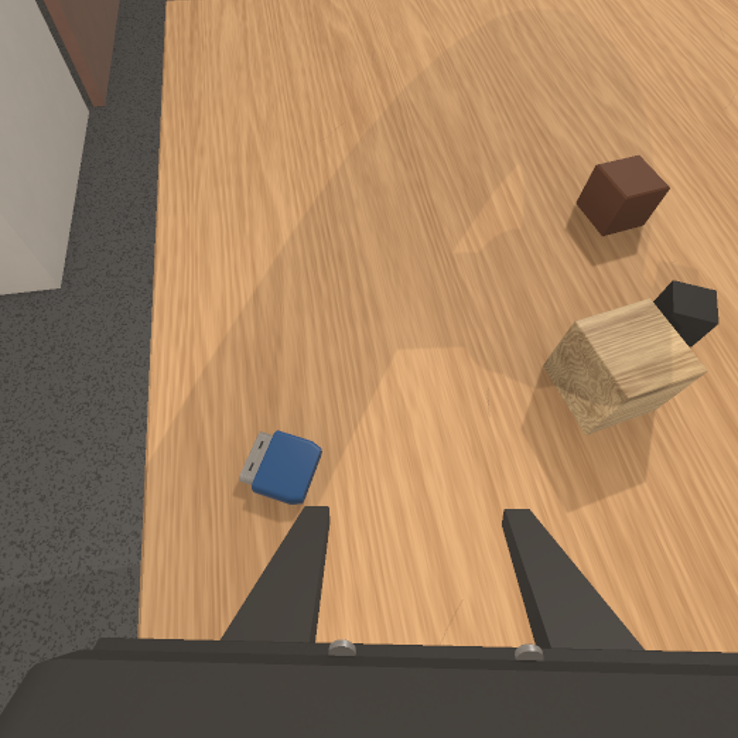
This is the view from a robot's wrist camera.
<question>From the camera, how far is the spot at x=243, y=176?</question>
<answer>That's 367 millimetres.</answer>
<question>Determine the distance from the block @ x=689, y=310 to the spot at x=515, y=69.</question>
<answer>The distance is about 299 millimetres.</answer>
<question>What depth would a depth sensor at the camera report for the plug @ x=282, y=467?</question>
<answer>Somewhere near 246 millimetres.</answer>
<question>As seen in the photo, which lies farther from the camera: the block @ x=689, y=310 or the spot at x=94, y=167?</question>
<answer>The spot at x=94, y=167, by depth.</answer>
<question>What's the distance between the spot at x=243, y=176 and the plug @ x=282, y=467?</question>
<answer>About 237 millimetres apart.</answer>
